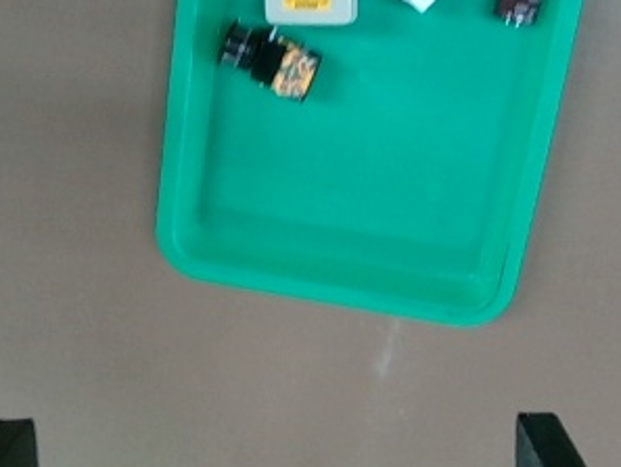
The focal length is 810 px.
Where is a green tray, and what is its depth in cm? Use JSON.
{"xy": [348, 220], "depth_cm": 61.1}
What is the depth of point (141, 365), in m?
0.663
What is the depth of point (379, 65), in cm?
57.6
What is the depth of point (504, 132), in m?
0.580
